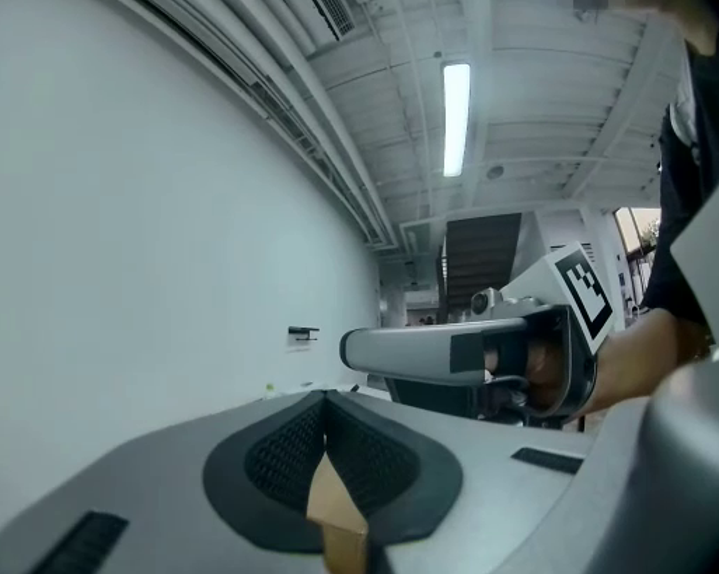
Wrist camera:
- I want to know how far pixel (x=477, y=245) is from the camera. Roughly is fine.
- roughly 3.5 m
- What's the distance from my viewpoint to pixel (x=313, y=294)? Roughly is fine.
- roughly 1.7 m
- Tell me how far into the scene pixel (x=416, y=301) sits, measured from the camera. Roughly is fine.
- roughly 4.7 m
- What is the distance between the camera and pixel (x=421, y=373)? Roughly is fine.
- roughly 0.1 m
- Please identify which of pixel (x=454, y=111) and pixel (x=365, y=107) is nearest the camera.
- pixel (x=454, y=111)
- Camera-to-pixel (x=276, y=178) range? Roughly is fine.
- roughly 1.4 m
